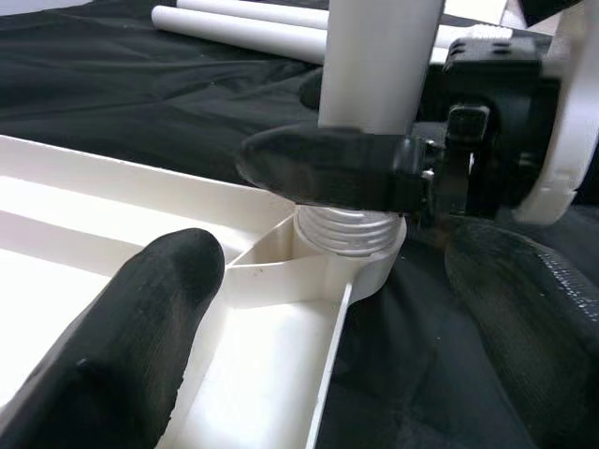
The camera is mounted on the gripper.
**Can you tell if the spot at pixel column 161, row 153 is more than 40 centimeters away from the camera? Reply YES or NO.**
NO

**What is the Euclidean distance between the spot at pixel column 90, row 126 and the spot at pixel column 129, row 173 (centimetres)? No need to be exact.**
12 centimeters

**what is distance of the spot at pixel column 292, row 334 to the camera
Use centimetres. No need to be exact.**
17 centimeters

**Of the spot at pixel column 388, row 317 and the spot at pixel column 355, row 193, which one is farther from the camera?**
the spot at pixel column 388, row 317

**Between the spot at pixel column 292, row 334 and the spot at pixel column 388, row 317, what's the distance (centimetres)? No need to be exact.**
5 centimeters

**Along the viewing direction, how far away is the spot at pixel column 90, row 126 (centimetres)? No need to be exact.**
29 centimeters

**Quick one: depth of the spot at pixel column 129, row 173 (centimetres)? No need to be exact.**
21 centimeters

